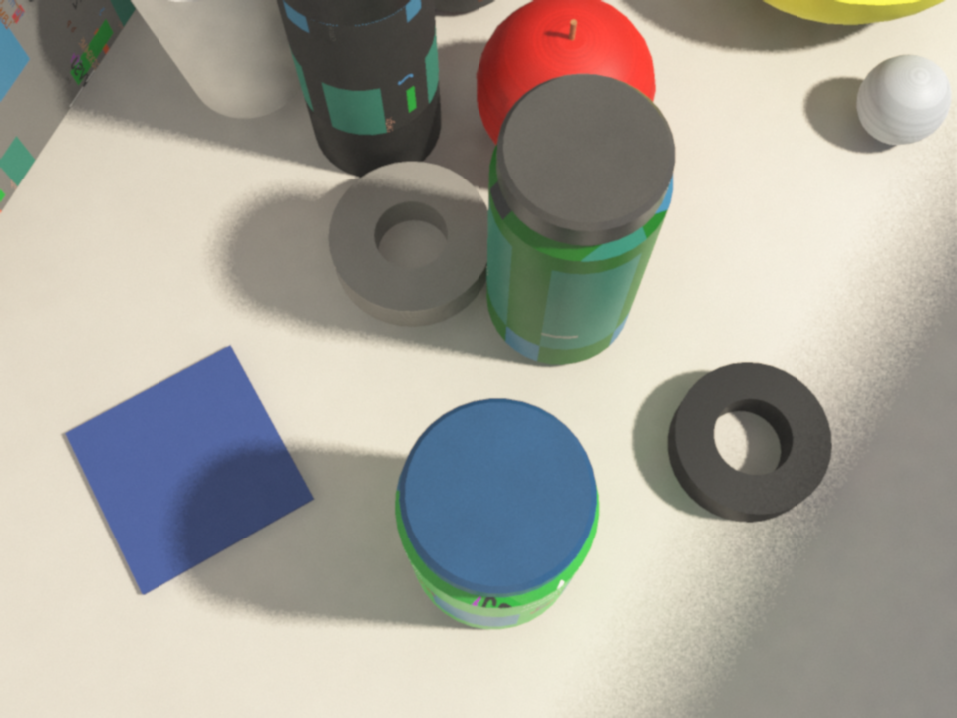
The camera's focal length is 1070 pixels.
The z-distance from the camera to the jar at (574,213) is 33.7 cm.
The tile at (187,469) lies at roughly 44.5 cm from the camera.
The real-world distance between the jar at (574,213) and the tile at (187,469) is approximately 20.8 cm.
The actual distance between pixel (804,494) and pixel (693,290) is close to 10.3 cm.
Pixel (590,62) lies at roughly 43.0 cm from the camera.
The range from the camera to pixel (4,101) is 45.6 cm.
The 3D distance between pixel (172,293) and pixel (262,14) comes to 12.8 cm.
